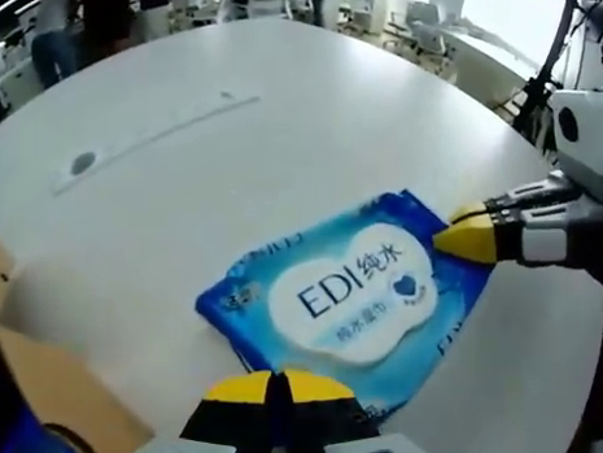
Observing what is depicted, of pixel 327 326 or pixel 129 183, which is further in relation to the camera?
pixel 129 183

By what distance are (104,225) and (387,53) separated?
691 millimetres

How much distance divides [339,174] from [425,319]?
0.162m

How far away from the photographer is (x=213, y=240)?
0.207 meters

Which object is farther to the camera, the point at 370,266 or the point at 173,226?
the point at 173,226

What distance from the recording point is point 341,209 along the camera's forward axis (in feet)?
0.776

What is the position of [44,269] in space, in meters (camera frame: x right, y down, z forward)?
(-0.240, 0.034, 0.171)

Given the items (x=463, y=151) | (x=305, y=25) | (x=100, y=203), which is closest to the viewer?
(x=100, y=203)

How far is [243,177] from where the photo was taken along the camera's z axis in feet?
0.823

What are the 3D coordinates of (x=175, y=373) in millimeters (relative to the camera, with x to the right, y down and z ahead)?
(-80, 93, 144)

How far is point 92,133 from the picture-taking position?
0.977ft

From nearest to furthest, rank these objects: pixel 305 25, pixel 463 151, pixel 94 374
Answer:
pixel 94 374 < pixel 463 151 < pixel 305 25

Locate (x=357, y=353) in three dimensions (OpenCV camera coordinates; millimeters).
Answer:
(30, 65, 130)

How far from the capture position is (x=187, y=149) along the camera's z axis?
0.273m

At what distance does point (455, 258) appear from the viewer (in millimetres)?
173

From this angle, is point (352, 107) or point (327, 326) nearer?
point (327, 326)

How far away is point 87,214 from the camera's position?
0.212 m

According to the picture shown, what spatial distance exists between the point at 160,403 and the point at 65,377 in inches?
2.58

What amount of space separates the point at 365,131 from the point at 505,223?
21.3 centimetres

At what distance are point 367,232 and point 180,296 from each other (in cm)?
13.7

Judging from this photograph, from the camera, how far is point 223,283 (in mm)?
145

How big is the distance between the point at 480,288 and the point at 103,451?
23.1 cm

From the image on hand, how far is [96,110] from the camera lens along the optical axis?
0.338 meters
